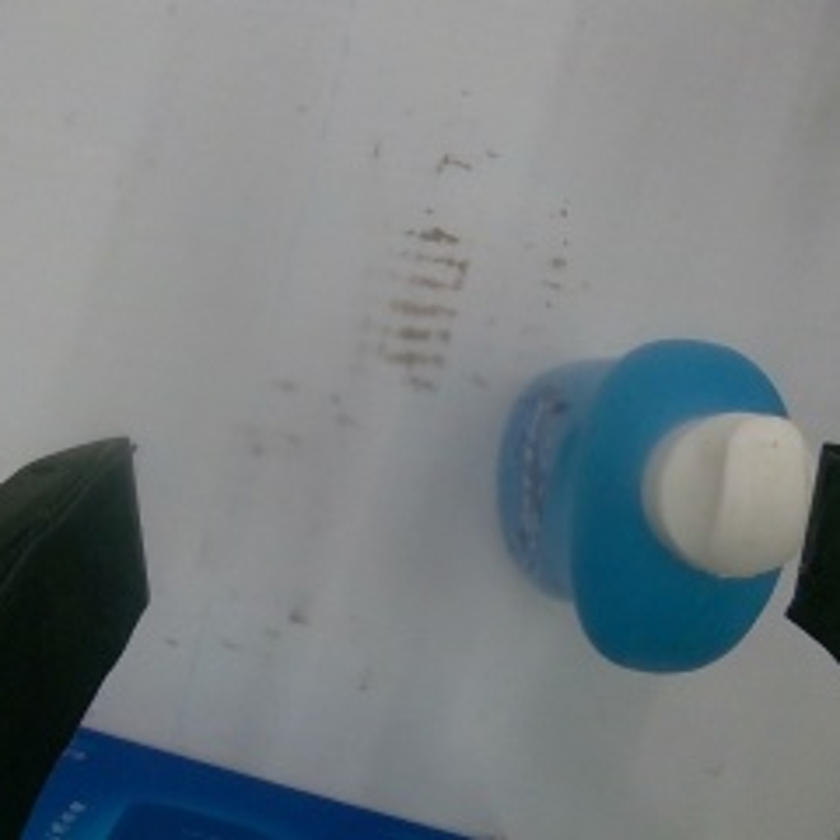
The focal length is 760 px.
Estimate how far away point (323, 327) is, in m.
0.340
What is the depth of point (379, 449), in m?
0.339
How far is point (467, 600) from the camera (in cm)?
33.7
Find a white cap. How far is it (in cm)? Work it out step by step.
Pixel: (729, 477)
Edges: (728, 414), (728, 575)
Apparent size = 575 - 414 = 161 px
True size ≈ 3.2 cm
Distance from the camera = focal length * true size / apparent size = 760 * 3.2 / 161 = 15.1 cm
